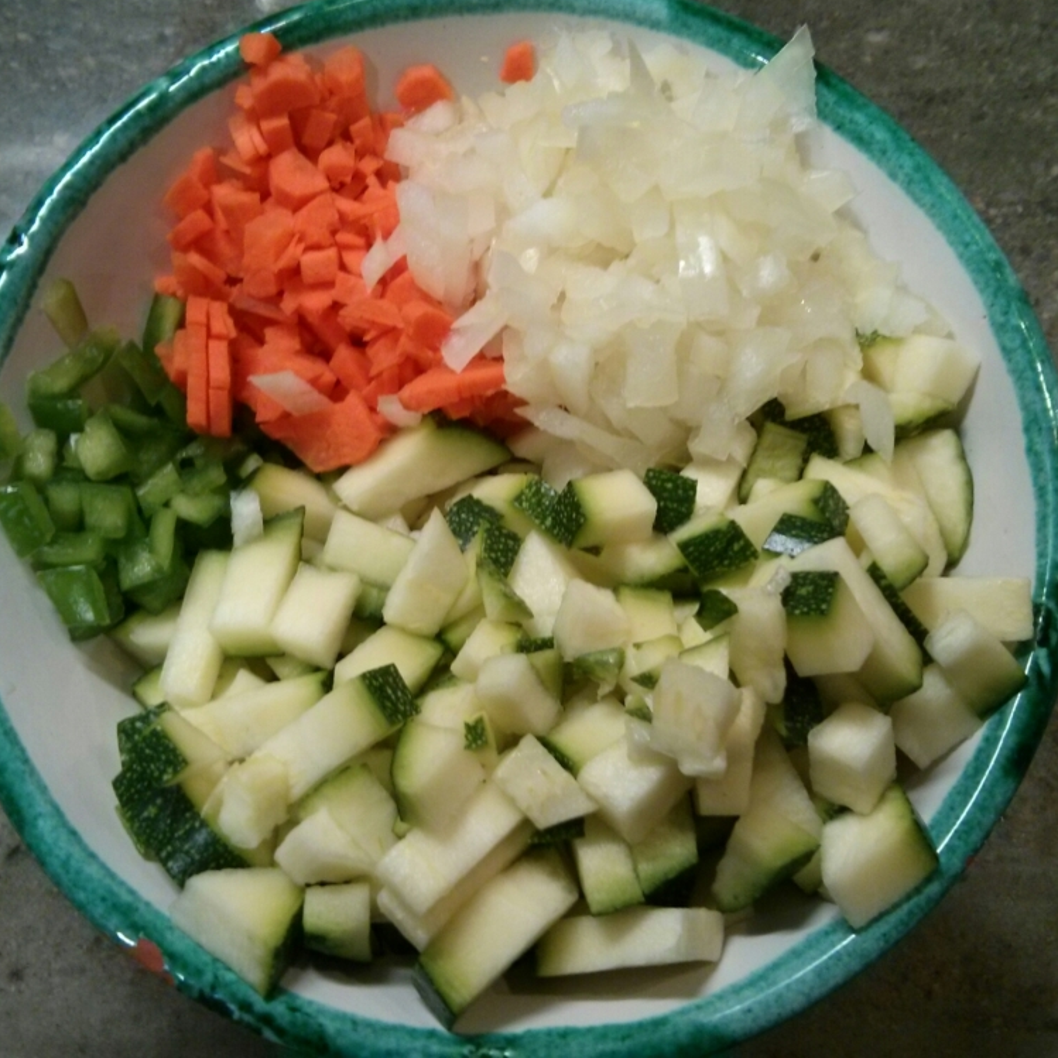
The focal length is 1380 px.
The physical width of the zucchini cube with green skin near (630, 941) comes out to 0.01 m.
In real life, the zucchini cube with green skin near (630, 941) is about 0.03 m long.
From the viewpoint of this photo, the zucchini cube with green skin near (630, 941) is 0.26 m away.
